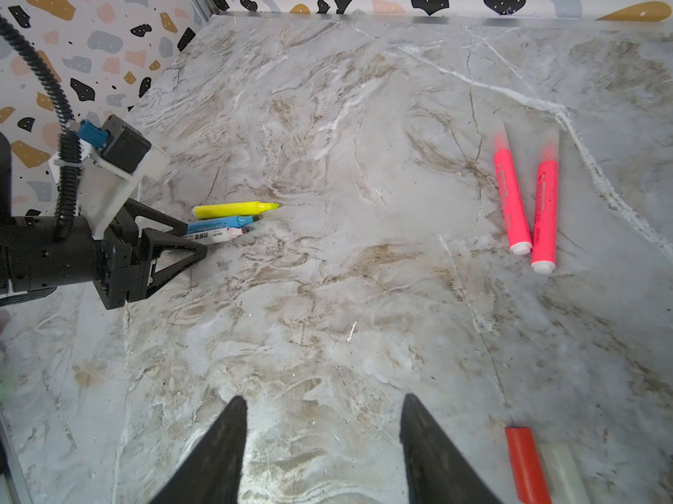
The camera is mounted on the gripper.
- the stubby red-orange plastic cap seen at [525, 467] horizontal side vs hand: Right
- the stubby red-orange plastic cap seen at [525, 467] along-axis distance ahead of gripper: 4.1 centimeters
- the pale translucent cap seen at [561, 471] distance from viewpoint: 18.1 centimeters
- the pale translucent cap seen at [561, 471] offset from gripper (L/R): Right by 15.0 centimeters
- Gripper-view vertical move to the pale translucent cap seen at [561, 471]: Down
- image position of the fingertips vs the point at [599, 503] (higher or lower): Higher
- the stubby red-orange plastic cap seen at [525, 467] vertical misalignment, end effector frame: Down by 10.6 centimeters
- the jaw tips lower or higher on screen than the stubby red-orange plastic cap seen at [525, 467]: Higher
